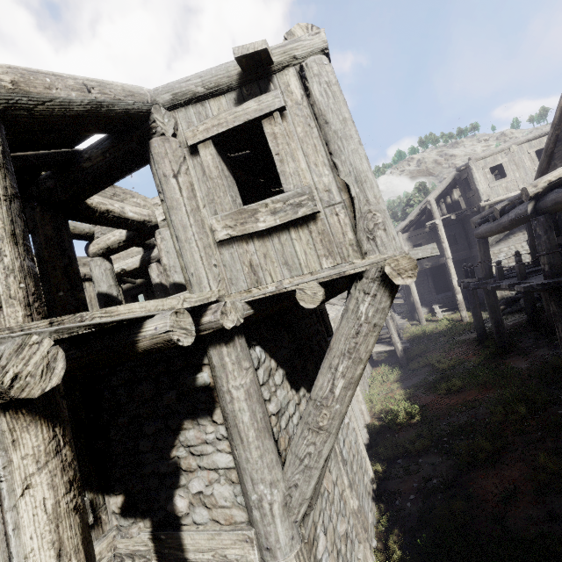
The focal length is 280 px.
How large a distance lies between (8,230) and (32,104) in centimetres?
109

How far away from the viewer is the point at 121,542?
3.89 metres

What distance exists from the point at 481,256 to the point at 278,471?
12.6 m

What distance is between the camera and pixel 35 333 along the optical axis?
1.54 metres

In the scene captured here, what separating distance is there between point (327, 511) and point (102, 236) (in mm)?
7795

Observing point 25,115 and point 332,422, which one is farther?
point 332,422

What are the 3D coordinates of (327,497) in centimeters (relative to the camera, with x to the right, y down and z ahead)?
(78, 360, 467)

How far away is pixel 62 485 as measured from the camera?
1551mm

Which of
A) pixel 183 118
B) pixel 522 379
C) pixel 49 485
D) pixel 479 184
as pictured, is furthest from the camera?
pixel 479 184

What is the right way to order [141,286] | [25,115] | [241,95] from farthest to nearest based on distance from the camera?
[141,286] > [241,95] > [25,115]

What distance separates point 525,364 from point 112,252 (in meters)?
14.1

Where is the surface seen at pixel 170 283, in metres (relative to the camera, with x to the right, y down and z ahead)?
(-2.60, 0.05, 6.62)

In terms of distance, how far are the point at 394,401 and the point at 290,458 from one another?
32.8 ft

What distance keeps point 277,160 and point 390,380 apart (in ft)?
48.9

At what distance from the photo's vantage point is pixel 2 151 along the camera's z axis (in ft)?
5.82

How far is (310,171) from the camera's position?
128 inches

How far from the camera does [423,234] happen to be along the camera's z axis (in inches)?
896

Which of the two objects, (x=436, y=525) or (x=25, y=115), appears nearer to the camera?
(x=25, y=115)

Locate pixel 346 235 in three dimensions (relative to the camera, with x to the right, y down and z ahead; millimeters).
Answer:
(731, -505, 3139)

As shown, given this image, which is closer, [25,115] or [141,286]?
[25,115]

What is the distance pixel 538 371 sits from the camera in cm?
935

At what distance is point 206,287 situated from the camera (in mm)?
3480

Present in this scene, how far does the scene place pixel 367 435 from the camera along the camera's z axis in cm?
998
